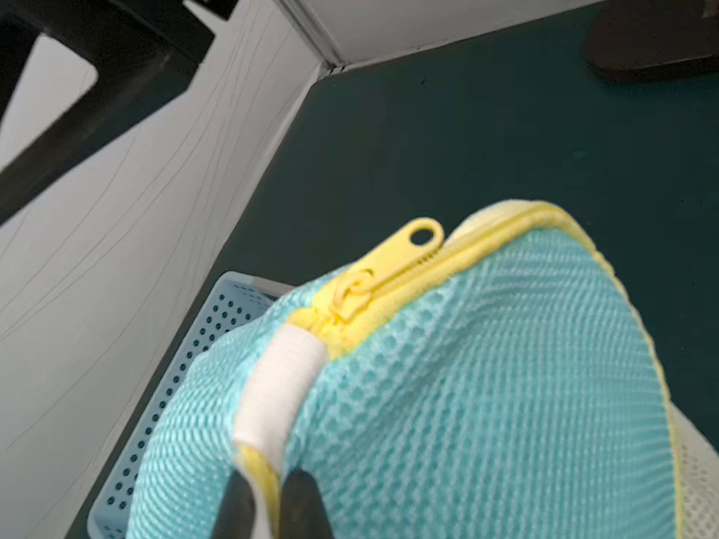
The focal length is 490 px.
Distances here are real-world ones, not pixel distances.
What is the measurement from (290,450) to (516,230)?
0.223 feet

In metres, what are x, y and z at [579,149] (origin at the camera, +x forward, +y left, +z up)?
(0.508, -0.204, 0.110)

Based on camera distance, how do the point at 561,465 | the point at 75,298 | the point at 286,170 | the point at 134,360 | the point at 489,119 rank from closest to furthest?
the point at 561,465 → the point at 489,119 → the point at 75,298 → the point at 134,360 → the point at 286,170

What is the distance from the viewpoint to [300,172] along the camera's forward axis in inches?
29.97

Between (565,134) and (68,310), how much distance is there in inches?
24.96

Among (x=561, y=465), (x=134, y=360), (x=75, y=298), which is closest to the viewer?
(x=561, y=465)

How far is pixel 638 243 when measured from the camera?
1.428ft

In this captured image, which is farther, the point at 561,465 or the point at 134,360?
the point at 134,360

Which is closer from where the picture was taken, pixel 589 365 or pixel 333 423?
pixel 333 423

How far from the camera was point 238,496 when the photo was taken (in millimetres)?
86

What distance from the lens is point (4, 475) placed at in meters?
0.590

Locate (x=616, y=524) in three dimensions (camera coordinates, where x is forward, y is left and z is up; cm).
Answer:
(14.5, -6.3, -5.9)

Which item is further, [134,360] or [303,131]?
[303,131]

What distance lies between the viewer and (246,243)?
2.456 ft

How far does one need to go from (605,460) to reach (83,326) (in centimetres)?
67.2

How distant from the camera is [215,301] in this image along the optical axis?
22.79 inches

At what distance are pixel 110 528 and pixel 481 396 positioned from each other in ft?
1.713

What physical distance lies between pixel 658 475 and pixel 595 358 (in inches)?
1.66

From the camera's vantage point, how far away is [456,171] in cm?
58.2

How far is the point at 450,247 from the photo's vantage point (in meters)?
0.113

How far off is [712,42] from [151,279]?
692 mm

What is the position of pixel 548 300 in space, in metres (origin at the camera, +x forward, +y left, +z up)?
(0.131, -0.044, -0.006)

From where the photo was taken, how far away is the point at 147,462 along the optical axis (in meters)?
0.109
